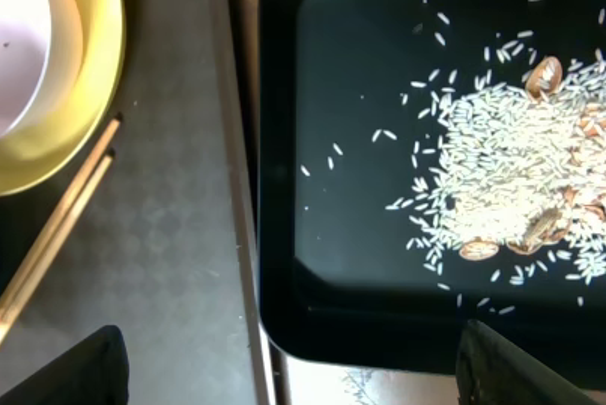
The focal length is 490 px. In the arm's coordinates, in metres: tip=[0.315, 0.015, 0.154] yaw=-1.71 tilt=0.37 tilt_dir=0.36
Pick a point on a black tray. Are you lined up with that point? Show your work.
Black tray: pixel (355, 307)
Spot straight below the gripper: (341, 221)
Gap right in the image ~ 0.009 m
Gap up in the image ~ -0.047 m
Image right, in the arm's axes = (cos(yaw), sin(yaw)) = (cos(-1.71), sin(-1.71)) = (-0.139, -0.990)
Image up, in the arm's axes = (-sin(yaw), cos(yaw)) = (0.990, -0.139)
Move = gap right * image right + gap up * image up = 0.009 * (-0.139, -0.990) + (-0.047) * (0.990, -0.139) = (-0.048, -0.002) m
New position = tip + move = (0.315, 0.015) + (-0.048, -0.002) = (0.267, 0.013) m
Distance to move = sqrt((-0.048)**2 + (-0.002)**2) = 0.048 m
Lined up (within 0.02 m)? 0.048 >= 0.02, so no
